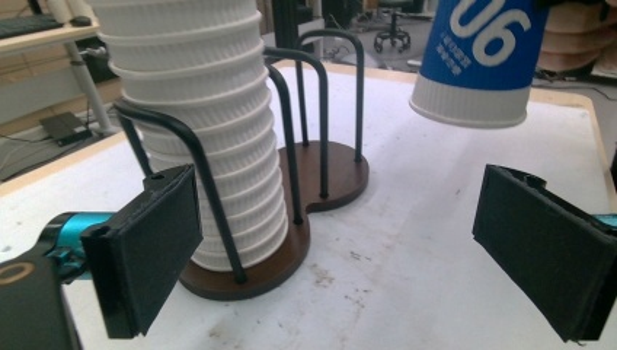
> How much distance lies between the point at (18, 76) and the point at (563, 242), point to point, in centimetres?
209.3
> how far is it the point at (466, 253) to the point at (216, 206)
[centimetres]
18.0
> Could you work out the distance between the point at (280, 16) and the point at (443, 191), in centimetres?
118.0
> How far away does the point at (309, 105) sit from the point where this was shot, in centimetres?
46.8
> Is the point at (466, 253) less than 30 cm from the camera? Return a boolean.
True
> I'd like to know which is nearer the camera: the point at (563, 242) or the point at (280, 16).
point at (563, 242)
